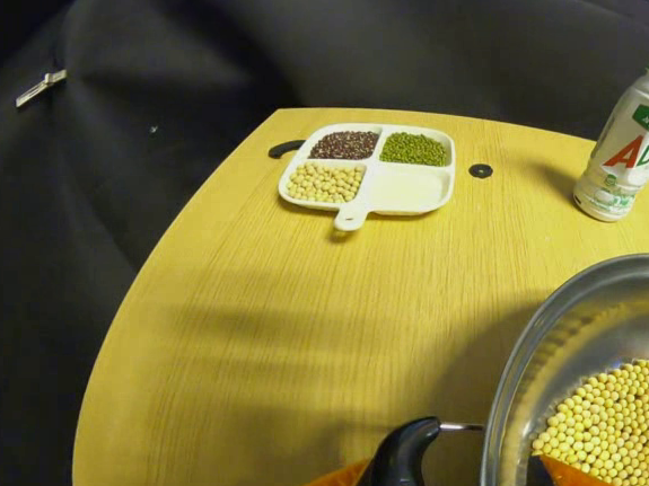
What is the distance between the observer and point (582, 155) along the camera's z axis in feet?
1.277

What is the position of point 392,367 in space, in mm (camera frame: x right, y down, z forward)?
(38, 84, 201)

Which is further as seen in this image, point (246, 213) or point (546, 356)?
point (246, 213)

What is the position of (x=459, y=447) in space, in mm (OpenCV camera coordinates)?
(66, 126, 156)

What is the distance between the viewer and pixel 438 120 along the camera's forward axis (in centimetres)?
46.8

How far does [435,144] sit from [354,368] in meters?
0.282

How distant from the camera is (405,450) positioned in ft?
0.351

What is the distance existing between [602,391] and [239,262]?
0.285 metres

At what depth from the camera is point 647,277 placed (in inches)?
5.75

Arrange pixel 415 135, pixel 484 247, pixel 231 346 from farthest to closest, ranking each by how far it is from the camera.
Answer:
pixel 415 135 > pixel 484 247 > pixel 231 346

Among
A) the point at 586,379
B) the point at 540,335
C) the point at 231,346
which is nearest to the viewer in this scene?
the point at 540,335

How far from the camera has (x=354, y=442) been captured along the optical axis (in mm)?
169

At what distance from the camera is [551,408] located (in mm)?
156

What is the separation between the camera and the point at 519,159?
378mm

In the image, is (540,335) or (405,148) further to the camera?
(405,148)

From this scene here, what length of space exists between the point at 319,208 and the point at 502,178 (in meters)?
0.198

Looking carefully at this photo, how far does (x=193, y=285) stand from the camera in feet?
0.903

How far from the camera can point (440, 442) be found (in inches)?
6.31

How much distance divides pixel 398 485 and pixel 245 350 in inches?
5.95

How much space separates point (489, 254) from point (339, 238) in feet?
0.400

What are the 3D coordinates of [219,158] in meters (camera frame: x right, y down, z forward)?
(-0.199, -0.174, 0.626)

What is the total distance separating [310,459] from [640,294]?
227mm

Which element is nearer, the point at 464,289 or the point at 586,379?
the point at 586,379
